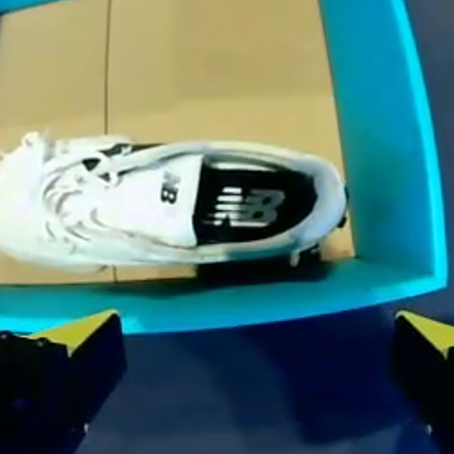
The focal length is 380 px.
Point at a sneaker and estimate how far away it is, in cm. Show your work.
Pixel: (83, 205)
Edge pixels: (157, 263), (160, 146)
Span in the image = sqrt((160 - 157)**2 + (263 - 146)**2) = 117 px
Actual span ~ 6.8 cm
Depth = focal length * actual span / span in the image = 380 * 6.8 / 117 = 22.1 cm
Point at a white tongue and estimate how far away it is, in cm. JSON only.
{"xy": [151, 201], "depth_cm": 21.1}
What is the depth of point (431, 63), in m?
0.365
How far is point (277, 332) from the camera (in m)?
0.313
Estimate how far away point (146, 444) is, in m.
0.287
